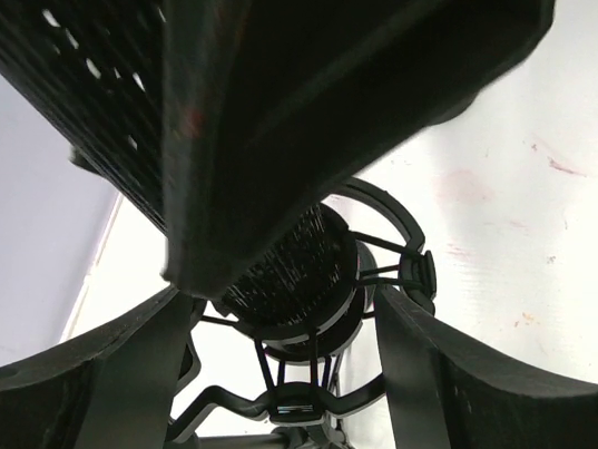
The z-distance from the camera to point [510, 0] is 3.0 in.
Along the camera's viewing axis, point [321, 191] is 3.2 in out.
Of point [129, 68] and point [91, 236], the one with the larger depth is point [91, 236].
The distance between the lens and point [412, 46] is 3.1 in.
The distance from point [412, 46] to point [96, 249] is 24.0 in.
Of point [96, 249] and point [452, 76], nearest the camera position is point [452, 76].
